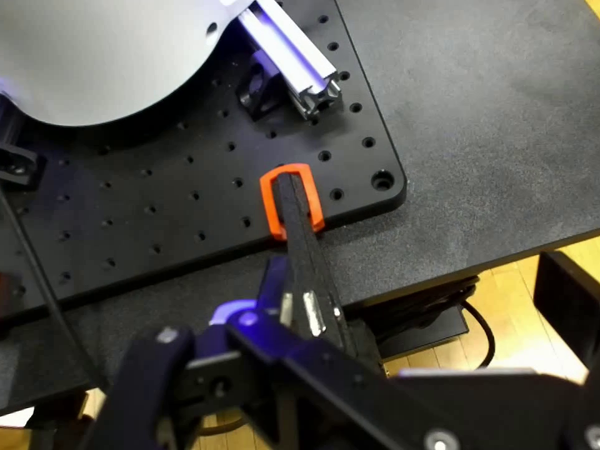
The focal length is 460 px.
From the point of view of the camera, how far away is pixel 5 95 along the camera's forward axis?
0.907 feet

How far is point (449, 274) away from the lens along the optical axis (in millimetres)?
225

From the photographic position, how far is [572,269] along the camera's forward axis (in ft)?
0.447

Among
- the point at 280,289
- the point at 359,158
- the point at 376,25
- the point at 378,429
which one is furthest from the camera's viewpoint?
the point at 376,25

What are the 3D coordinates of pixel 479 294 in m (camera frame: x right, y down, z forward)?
(0.393, 0.151, 0.977)

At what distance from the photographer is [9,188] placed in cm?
28.4

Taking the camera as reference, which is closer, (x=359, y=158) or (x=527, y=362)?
(x=359, y=158)

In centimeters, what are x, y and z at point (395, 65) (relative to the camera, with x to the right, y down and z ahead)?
(6.1, -10.1, 28.3)

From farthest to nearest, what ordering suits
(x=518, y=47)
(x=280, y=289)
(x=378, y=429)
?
(x=518, y=47), (x=280, y=289), (x=378, y=429)

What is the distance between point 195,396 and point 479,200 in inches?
7.26

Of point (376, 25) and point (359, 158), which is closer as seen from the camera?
point (359, 158)

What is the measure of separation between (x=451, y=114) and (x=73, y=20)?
198 mm

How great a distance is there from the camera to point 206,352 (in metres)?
0.110

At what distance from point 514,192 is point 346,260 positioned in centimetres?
9.6

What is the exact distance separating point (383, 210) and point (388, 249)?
21mm

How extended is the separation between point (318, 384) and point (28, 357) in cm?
23.0

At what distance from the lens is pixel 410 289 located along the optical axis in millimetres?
233

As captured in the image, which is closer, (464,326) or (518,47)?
(518,47)

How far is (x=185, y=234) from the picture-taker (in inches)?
9.92

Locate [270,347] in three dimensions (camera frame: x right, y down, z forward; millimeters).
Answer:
(-6, 27, 102)

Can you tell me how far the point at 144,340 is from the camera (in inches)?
4.22

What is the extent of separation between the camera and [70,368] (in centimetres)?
24.7

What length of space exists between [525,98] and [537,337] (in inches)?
31.97
